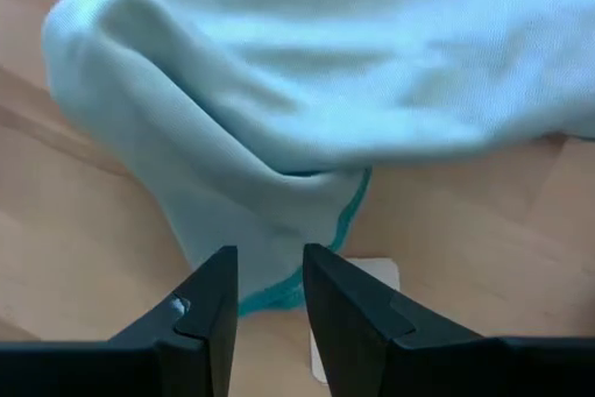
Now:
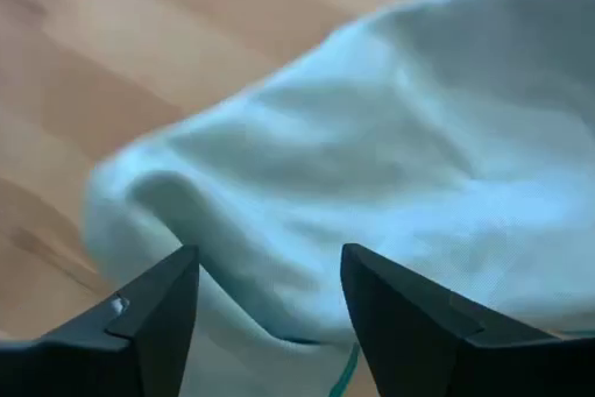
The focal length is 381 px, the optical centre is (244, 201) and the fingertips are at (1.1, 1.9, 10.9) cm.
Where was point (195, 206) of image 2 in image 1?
[168, 34]
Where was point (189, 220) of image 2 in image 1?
[166, 51]
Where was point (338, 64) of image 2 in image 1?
out of view
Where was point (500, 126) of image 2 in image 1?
out of view
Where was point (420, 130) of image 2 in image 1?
out of view
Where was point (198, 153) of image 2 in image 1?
out of view
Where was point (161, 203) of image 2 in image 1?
[135, 33]
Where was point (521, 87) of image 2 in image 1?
out of view
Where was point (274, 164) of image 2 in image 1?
out of view
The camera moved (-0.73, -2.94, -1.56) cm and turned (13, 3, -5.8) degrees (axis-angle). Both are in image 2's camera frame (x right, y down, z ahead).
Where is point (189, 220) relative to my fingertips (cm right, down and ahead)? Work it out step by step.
Match in image 1: (166, 51)
Lens distortion: small
With the camera's turn undone = (166, 51) rotated by (-13, -3, 5.8) degrees = (161, 135)
Shift in y = 135 - 220 = -85 px
Pixels from centre = 135 - 201 = -66 px
Depth = (focal length * move down - pixels from centre * move ahead) / shift = (381 * (-2.94) - (-66) * (-1.56)) / (-85) = (-1120.14 - 102.96) / (-85) = -1223.1 / (-85) = 14.4 cm
Right of the camera = (x - centre x) * depth / focal length = (189 - 244) * 14.4 / 381 = -2.1 cm
Down from the camera = (y - centre y) * depth / focal length = (220 - 201) * 14.4 / 381 = 0.7 cm
Offset = (right, down, depth) - fingertips = (-2.1, 0.7, 14.4) - (1.1, 1.9, 10.9) = (-3.2, -1.2, 3.5) cm
Between the fingers? no
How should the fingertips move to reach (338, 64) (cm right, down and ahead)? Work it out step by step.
Match in image 1: out of view, so can't triangulate
Depth ≈ 15.9 cm
Right of the camera = (x - centre x) * depth / focal length = (338 - 244) * 15.9 / 381 = 3.9 cm
Down from the camera = (y - centre y) * depth / focal length = (64 - 201) * 15.9 / 381 = -5.7 cm
Offset = (right, down, depth) - fingertips = (3.9, -5.7, 15.9) - (1.1, 1.9, 10.9) = (2.8, -7.6, 5.0) cm
Between the fingers? no
